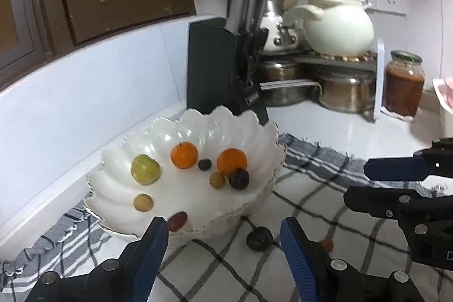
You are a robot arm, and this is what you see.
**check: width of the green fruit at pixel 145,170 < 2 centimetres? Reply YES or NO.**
NO.

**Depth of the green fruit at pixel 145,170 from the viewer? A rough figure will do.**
Around 34 centimetres.

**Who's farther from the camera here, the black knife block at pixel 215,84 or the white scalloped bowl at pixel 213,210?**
The black knife block.

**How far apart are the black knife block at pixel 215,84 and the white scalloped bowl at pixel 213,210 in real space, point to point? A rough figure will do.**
Around 23 centimetres.

